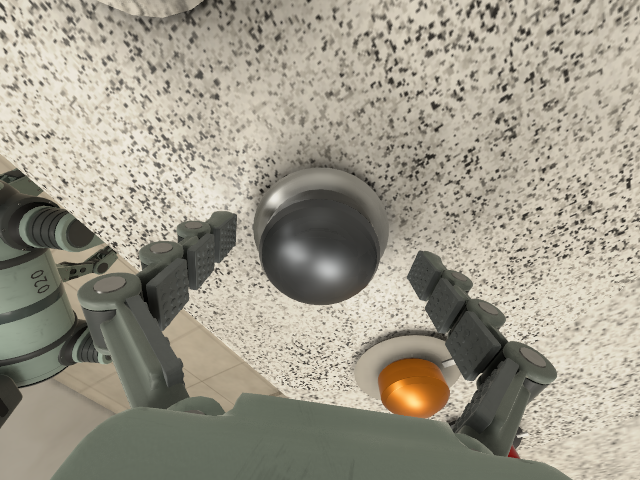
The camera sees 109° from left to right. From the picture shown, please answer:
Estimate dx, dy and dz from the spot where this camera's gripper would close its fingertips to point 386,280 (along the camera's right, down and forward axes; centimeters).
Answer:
(5.2, 3.0, 4.5)

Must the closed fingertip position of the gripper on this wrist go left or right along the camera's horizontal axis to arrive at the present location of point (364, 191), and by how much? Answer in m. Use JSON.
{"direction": "right", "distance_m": 0.025}

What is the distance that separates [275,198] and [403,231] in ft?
0.320

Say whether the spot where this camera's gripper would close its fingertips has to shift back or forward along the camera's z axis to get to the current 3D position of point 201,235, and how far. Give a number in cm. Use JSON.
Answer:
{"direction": "back", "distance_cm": 3.8}

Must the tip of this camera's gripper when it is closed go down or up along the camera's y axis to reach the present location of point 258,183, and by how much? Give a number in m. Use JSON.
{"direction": "up", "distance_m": 0.044}

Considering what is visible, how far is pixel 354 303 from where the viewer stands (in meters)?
0.207

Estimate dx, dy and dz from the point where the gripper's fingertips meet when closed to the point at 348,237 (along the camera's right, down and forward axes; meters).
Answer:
(0.011, -0.006, -0.024)

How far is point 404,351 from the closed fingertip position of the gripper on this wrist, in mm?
146

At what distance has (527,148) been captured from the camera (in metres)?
0.146

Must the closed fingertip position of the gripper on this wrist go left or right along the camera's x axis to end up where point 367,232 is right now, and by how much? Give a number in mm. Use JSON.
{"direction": "right", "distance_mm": 23}

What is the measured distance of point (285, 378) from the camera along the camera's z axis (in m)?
0.259

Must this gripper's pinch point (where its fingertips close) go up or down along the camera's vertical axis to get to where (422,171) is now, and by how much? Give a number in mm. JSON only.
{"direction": "up", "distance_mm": 51}

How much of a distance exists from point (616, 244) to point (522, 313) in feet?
0.270

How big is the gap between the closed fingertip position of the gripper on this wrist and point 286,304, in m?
0.088

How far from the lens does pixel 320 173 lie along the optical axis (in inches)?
5.80

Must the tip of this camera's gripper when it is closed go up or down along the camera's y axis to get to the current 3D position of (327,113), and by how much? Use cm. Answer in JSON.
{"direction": "up", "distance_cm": 8.2}

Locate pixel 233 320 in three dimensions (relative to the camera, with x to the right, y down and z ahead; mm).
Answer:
(-83, 77, 221)

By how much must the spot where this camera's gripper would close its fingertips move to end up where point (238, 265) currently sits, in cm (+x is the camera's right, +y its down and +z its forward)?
(-7.3, 1.7, 4.3)

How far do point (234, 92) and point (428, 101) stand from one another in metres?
0.115

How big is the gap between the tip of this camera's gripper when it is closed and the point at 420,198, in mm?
76
